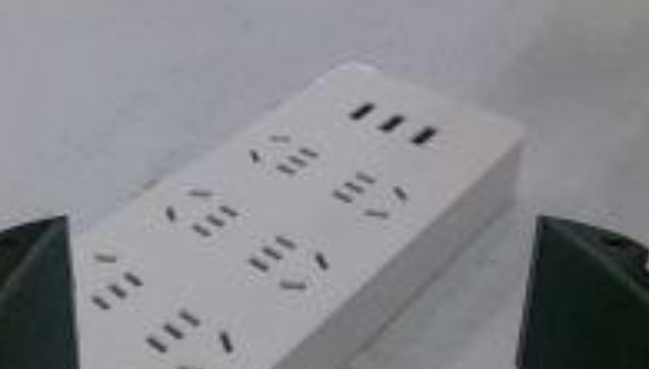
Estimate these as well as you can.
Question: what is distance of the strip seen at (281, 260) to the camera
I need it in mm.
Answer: 223

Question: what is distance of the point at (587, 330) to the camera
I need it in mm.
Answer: 97

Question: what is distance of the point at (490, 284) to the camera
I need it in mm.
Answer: 258

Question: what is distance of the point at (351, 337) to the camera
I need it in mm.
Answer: 221

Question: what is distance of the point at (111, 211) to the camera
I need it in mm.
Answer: 290

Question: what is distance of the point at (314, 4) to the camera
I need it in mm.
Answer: 446

